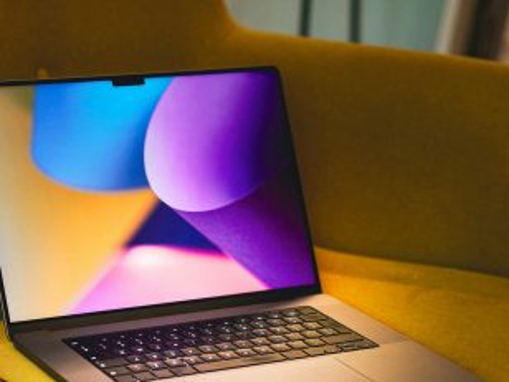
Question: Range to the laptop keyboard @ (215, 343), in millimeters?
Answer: 1411 mm.

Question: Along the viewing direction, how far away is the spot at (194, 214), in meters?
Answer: 1.491 m.

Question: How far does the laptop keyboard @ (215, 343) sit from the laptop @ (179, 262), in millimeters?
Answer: 106 mm.

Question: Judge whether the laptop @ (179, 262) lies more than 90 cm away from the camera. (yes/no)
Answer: Yes.

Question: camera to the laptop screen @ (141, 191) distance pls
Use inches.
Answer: 58.2 in.

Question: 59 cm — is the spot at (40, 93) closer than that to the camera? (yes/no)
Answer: No.

